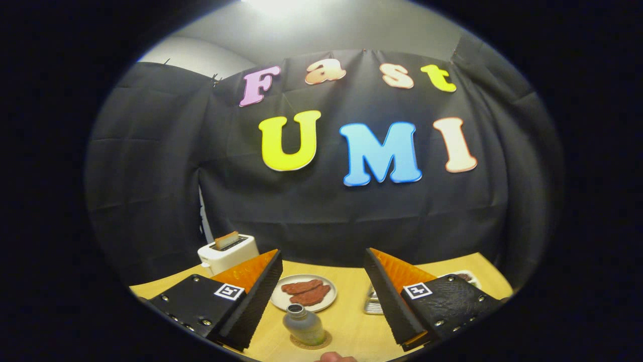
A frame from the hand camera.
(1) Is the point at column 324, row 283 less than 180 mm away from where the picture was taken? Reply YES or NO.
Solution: NO
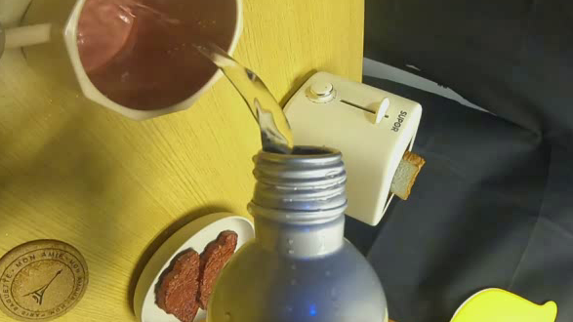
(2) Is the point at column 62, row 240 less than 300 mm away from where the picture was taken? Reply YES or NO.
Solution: YES
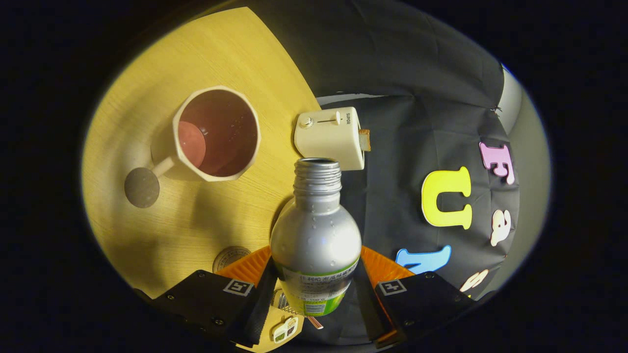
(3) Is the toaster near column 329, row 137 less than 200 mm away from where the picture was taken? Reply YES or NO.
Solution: NO
